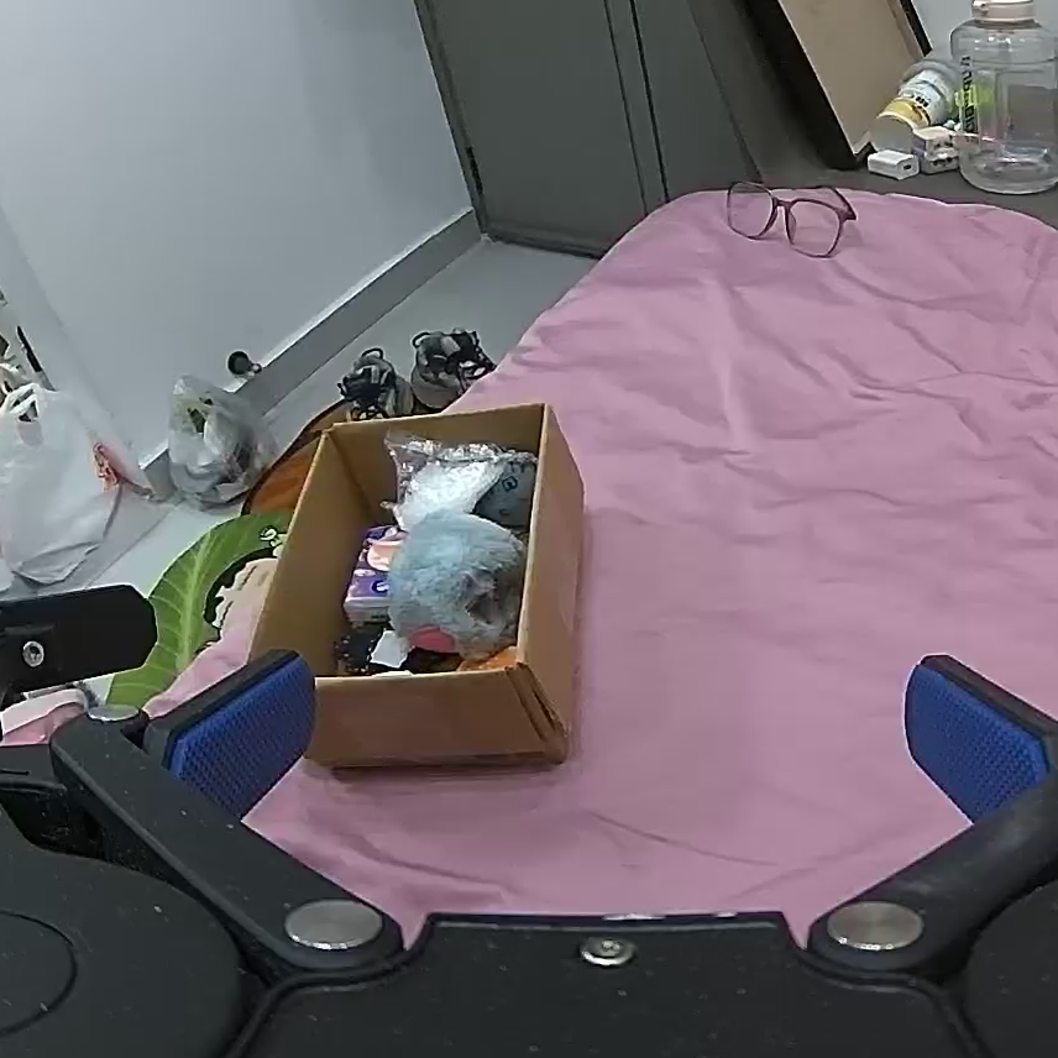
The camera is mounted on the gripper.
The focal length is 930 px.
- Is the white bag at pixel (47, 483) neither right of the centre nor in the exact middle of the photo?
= yes
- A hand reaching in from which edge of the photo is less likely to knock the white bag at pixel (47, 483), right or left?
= right
